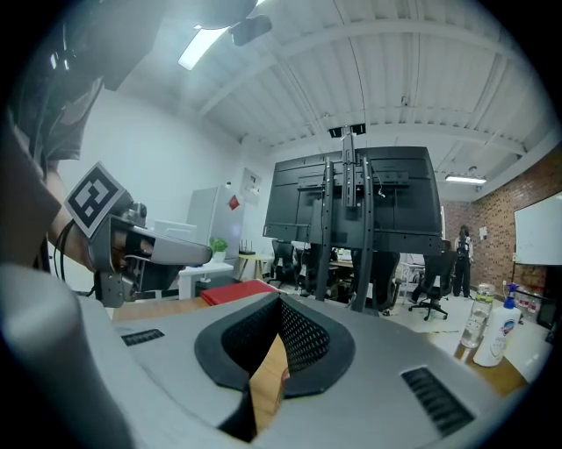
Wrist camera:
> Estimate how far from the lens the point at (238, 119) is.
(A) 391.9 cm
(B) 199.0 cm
(B) 199.0 cm
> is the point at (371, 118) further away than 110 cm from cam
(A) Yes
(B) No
(A) Yes
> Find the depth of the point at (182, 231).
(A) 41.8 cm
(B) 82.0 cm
(B) 82.0 cm
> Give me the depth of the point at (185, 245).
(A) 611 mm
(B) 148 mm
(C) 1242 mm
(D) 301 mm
(B) 148 mm
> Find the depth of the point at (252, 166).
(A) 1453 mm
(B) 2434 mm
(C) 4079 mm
(B) 2434 mm
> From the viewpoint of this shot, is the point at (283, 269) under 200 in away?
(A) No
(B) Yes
(B) Yes
